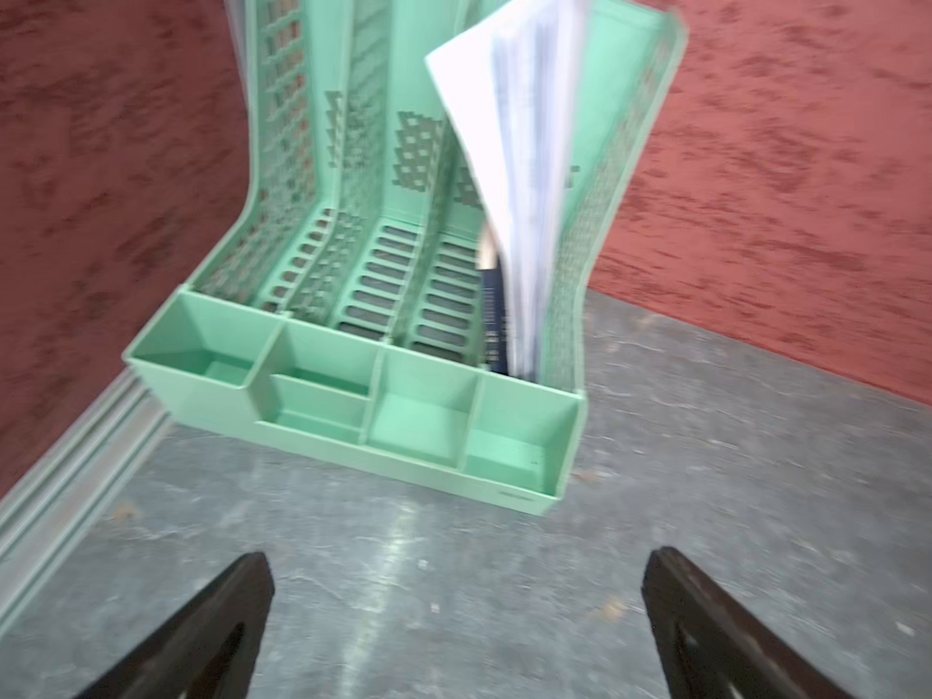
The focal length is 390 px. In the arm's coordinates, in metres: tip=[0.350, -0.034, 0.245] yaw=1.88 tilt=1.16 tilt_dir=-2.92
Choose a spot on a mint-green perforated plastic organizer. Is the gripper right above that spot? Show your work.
Mint-green perforated plastic organizer: pixel (364, 417)
Going straight down, the gripper lands at: (394, 644)
Offset right in the picture ≈ -0.043 m
Offset up in the picture ≈ 0.143 m
Picture right, in the arm's axes = (cos(yaw), sin(yaw)) = (cos(1.88), sin(1.88)) = (-0.304, 0.953)
Picture up, in the arm's axes = (-sin(yaw), cos(yaw)) = (-0.953, -0.304)
Move = offset right × picture right + offset up × picture up = -0.043 × (-0.304, 0.953) + 0.143 × (-0.953, -0.304) = (-0.123, -0.084) m
Target = tip + move = (0.350, -0.034) + (-0.123, -0.084) = (0.227, -0.118) m
Length of the move = √((-0.123)² + (-0.084)²) = 0.149 m
Lined up (within 0.02 m)? 0.149 ≥ 0.02, so no
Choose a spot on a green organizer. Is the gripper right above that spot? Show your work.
Green organizer: pixel (327, 446)
Going straight down, the gripper lands at: (394, 644)
Offset right in the picture ≈ -0.068 m
Offset up in the picture ≈ 0.118 m
Picture right, in the arm's axes = (cos(yaw), sin(yaw)) = (cos(1.88), sin(1.88)) = (-0.304, 0.953)
Picture up, in the arm's axes = (-sin(yaw), cos(yaw)) = (-0.953, -0.304)
Move = offset right × picture right + offset up × picture up = -0.068 × (-0.304, 0.953) + 0.118 × (-0.953, -0.304) = (-0.092, -0.101) m
Target = tip + move = (0.350, -0.034) + (-0.092, -0.101) = (0.258, -0.135) m
Length of the move = √((-0.092)² + (-0.101)²) = 0.137 m
Lined up (within 0.02 m)? 0.137 ≥ 0.02, so no
